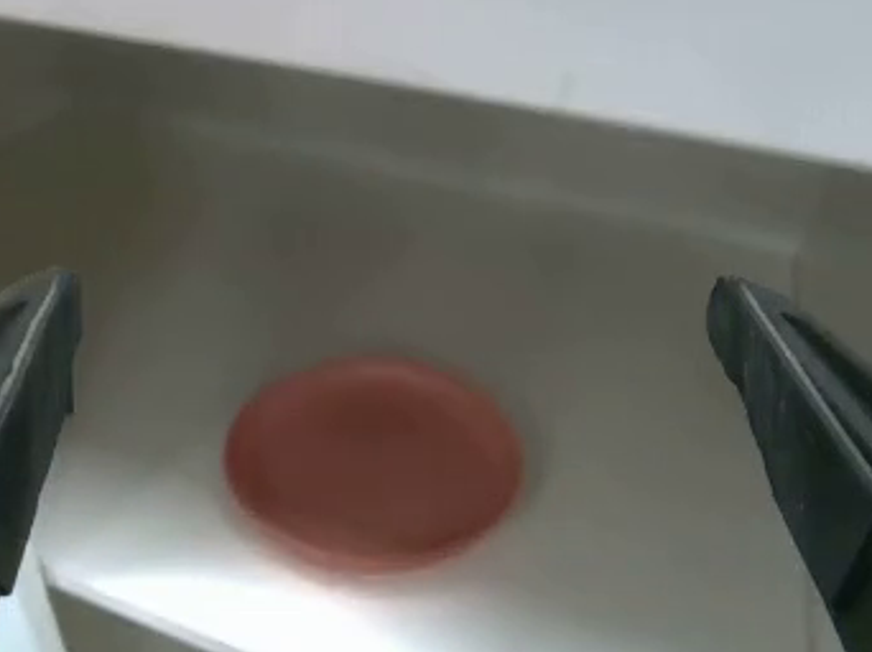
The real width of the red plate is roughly 17 cm.
